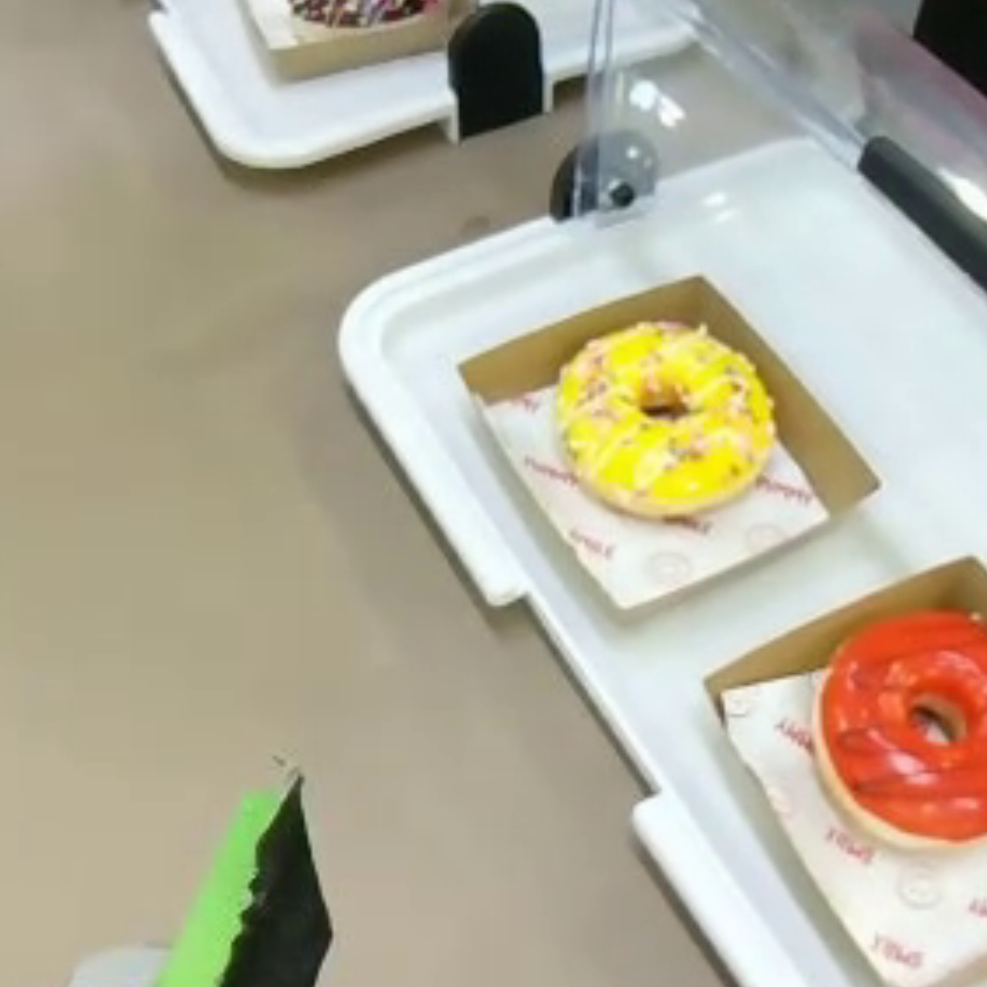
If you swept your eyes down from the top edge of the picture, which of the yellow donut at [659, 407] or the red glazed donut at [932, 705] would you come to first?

The yellow donut

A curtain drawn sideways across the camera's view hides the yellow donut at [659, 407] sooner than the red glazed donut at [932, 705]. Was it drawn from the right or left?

Left

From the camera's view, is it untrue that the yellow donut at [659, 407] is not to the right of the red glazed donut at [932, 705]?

No

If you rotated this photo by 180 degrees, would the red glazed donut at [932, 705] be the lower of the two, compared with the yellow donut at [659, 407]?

No

